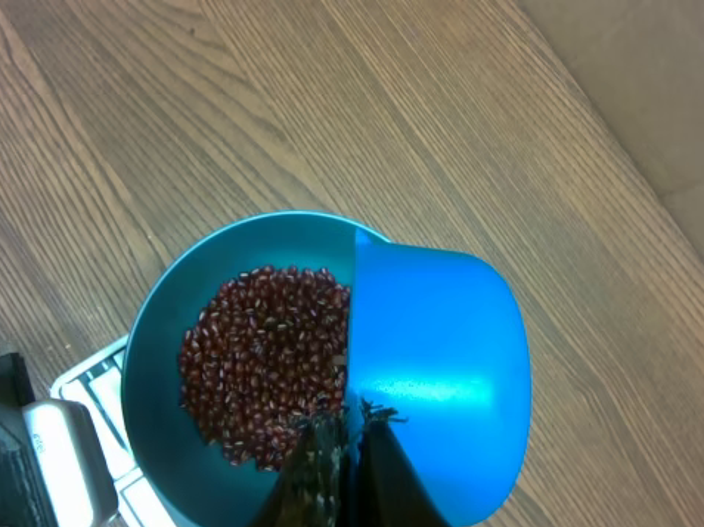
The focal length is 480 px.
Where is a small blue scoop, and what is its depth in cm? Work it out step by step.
Pixel: (439, 347)
Edge pixels: (349, 375), (530, 384)
Apparent span = √((530 − 349)² + (384 − 375)²) = 181 px
Actual span ≈ 3.9 cm
Depth = focal length × actual span / apparent span = 480 × 3.9 / 181 = 10.3 cm
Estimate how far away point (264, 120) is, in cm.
36.5
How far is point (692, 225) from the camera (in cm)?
41.6
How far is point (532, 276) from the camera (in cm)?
38.7
